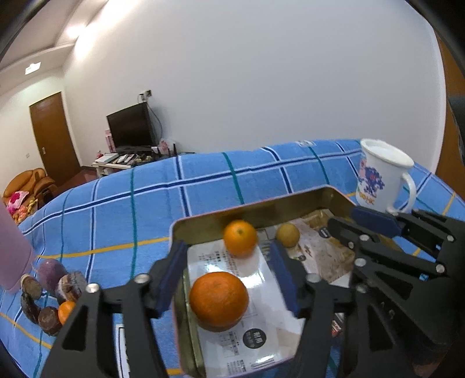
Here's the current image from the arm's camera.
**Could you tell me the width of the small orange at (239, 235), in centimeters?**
around 3.4 centimeters

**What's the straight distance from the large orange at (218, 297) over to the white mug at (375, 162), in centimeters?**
around 25.0 centimeters

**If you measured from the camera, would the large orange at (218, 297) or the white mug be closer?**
the large orange

